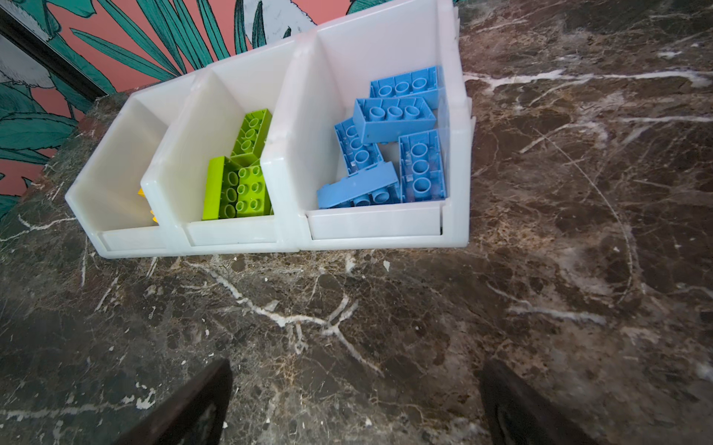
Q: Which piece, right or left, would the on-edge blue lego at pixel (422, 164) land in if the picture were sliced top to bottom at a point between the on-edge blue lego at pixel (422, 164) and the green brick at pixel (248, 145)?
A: Right.
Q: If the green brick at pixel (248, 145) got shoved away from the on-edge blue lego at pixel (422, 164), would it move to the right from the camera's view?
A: No.
